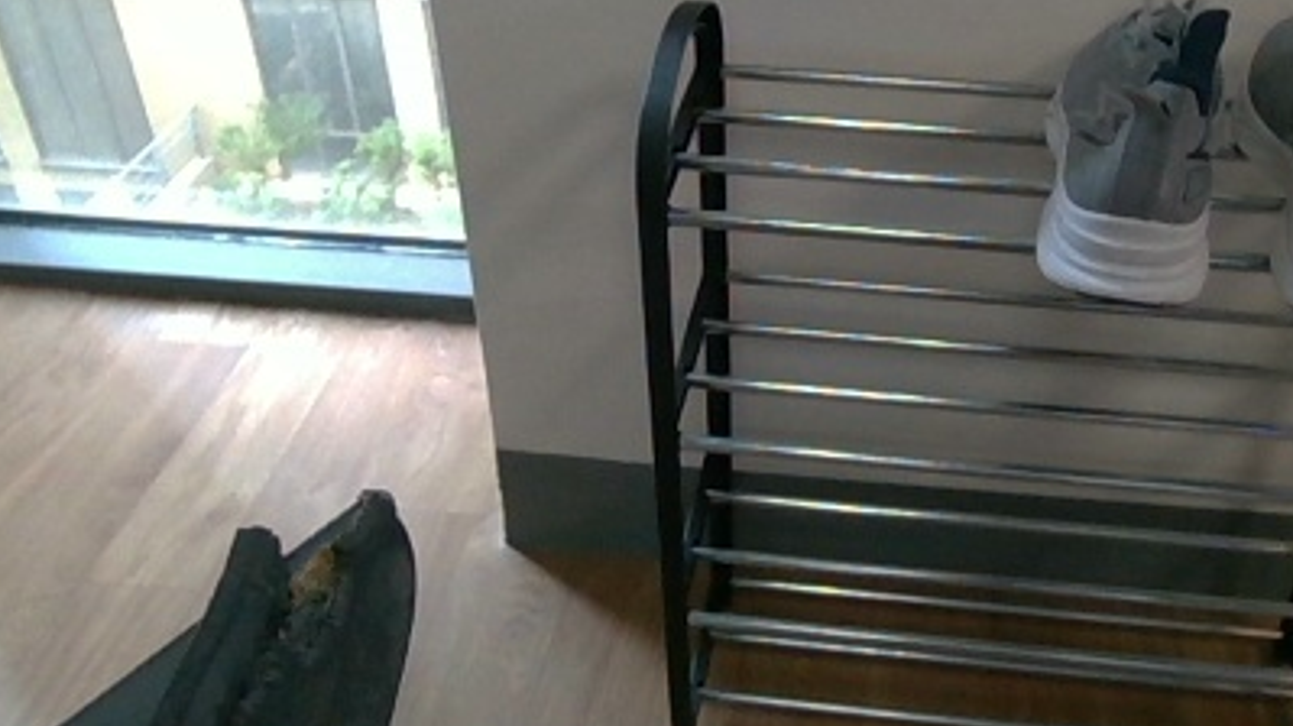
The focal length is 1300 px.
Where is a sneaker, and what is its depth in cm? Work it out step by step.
Pixel: (1139, 102)
Endpoints: (1119, 297), (1142, 6)
Size in pixels = √((1142 − 1119)² + (297 − 6)²) = 292 px
Real size ≈ 14.9 cm
Depth = focal length × real size ÷ size in pixels = 1300 × 14.9 ÷ 292 = 66.3 cm
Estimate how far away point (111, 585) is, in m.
1.07
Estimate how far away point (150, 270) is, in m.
1.44
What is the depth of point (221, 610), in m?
0.08
